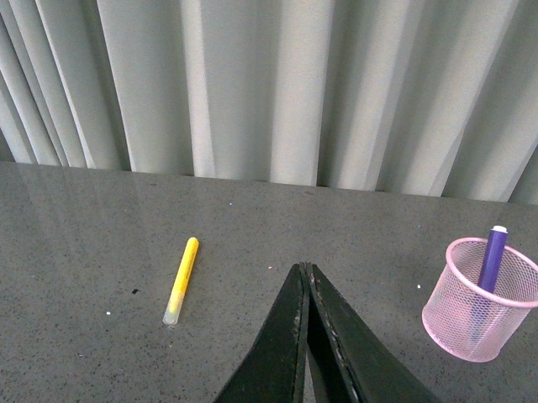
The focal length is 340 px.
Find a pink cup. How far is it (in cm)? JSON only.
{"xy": [481, 300], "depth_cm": 29.9}
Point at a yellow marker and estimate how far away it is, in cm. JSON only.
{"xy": [182, 278], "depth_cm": 40.4}
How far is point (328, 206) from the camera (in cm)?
57.8
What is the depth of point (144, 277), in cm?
41.7
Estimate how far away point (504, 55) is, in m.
0.53
